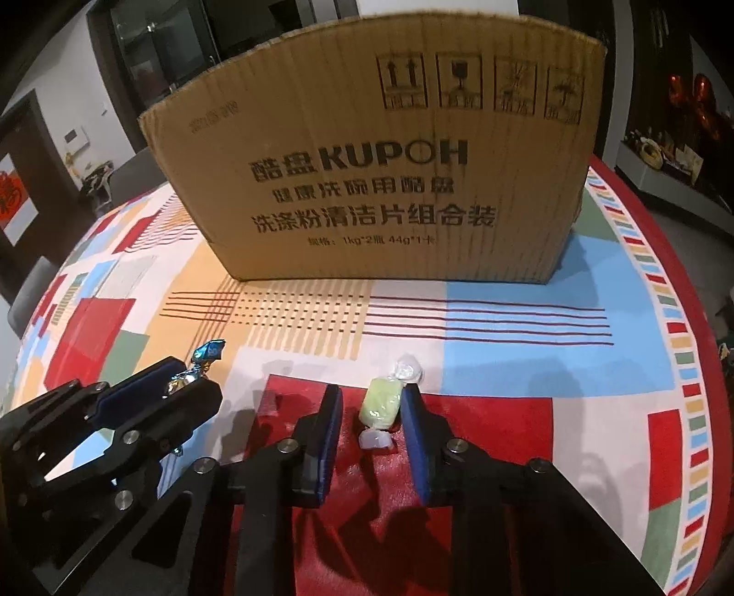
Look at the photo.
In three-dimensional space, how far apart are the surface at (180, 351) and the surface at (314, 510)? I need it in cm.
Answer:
15.3
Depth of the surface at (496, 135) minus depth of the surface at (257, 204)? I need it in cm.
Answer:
-5.1
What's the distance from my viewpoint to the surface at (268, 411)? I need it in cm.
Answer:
14.4
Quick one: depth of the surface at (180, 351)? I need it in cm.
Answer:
18.0
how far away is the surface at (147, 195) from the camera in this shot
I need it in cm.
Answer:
49.7
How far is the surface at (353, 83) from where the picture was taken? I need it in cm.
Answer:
8.1
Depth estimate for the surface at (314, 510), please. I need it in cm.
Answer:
10.9
